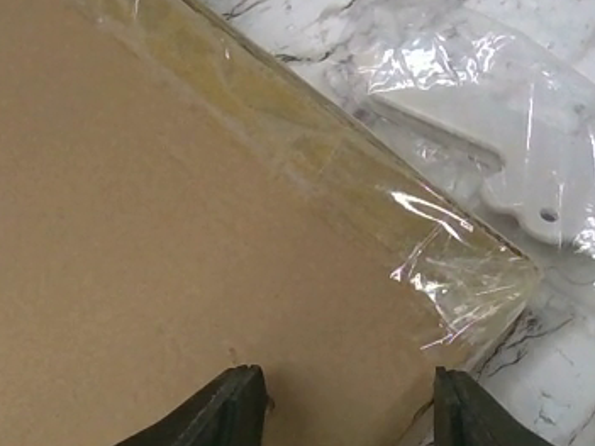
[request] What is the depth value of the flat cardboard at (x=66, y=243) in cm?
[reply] about 18.2 centimetres
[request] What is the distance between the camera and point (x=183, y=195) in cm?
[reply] about 17.8 centimetres
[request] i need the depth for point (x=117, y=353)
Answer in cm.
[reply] about 16.9 centimetres
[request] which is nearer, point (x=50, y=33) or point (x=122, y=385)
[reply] point (x=122, y=385)
